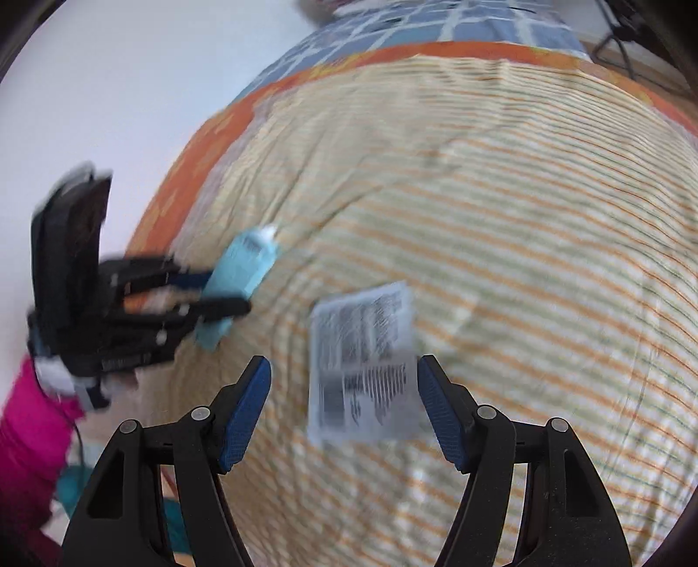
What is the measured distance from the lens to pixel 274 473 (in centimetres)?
13.0

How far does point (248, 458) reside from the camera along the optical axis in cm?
14.2

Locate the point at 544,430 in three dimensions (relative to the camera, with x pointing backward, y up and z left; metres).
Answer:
(-0.060, -0.046, -0.065)

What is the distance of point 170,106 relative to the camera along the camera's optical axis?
0.56 meters

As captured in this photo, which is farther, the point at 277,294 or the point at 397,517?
the point at 277,294

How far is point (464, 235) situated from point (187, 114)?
3.054ft

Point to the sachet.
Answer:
[364, 362]

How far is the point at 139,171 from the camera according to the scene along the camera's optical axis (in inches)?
22.93

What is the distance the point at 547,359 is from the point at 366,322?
92 millimetres

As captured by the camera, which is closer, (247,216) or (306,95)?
(247,216)

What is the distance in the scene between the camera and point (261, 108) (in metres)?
0.34

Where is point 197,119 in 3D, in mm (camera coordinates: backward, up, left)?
(-660, 564, 482)

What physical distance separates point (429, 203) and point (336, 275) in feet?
0.23

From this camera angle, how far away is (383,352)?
0.13 m

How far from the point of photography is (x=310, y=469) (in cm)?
12.2

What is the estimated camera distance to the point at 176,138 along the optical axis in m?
0.64

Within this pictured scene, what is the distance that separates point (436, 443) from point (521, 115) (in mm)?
216

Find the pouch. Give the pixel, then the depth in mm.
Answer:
(240, 271), 179 mm

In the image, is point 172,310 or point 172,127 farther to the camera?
point 172,127
